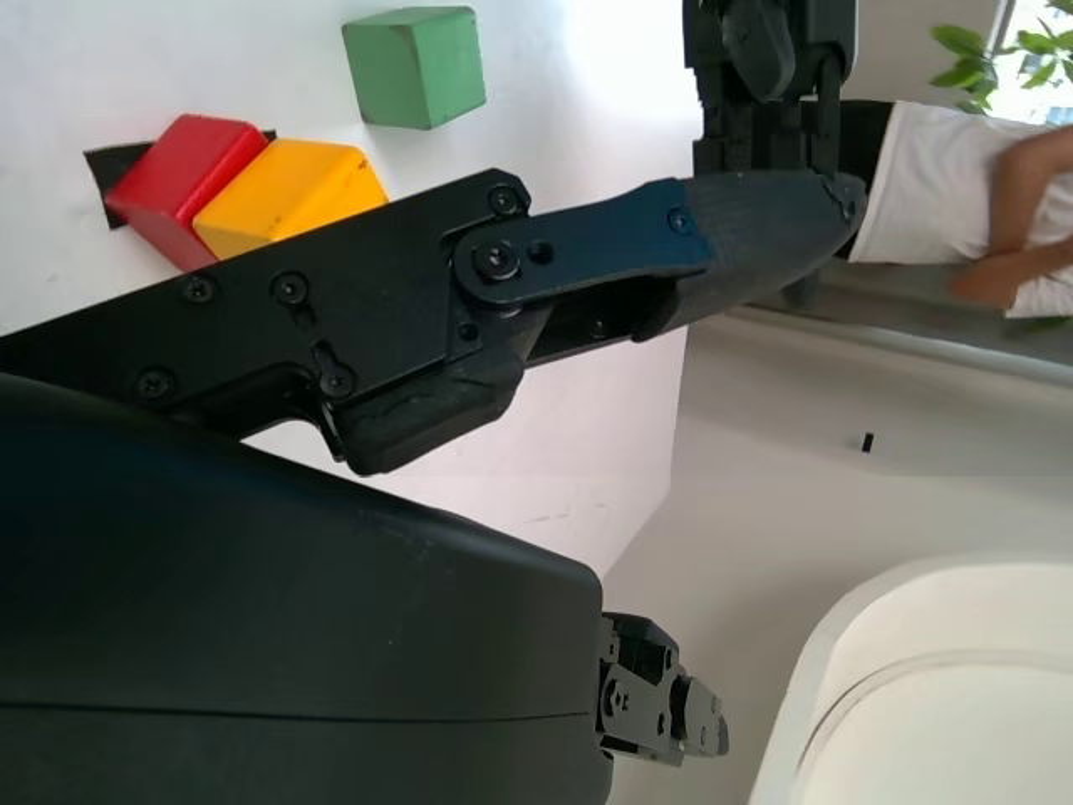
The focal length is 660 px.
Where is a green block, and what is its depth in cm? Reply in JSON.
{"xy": [414, 64], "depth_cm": 31.1}
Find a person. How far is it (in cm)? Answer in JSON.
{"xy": [990, 208], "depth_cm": 132.1}
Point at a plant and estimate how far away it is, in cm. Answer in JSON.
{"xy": [956, 39], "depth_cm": 185.5}
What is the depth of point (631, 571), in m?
1.219
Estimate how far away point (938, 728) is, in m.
0.940
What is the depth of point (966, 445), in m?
1.470
